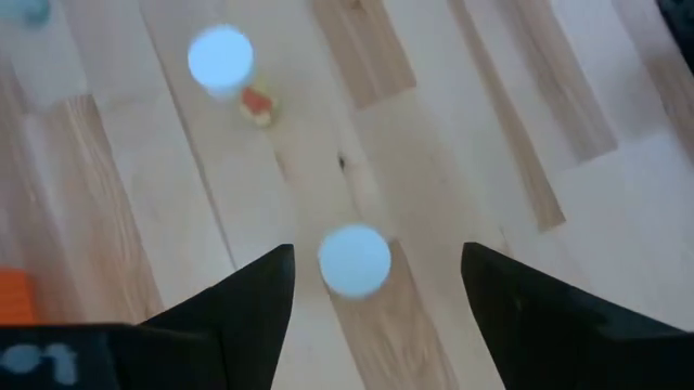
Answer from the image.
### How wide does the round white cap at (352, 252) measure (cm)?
Looks like 2.6 cm.

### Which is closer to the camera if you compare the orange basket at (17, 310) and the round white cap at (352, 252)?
The round white cap, it seems.

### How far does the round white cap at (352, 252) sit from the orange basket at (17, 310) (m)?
About 0.184 m apart.

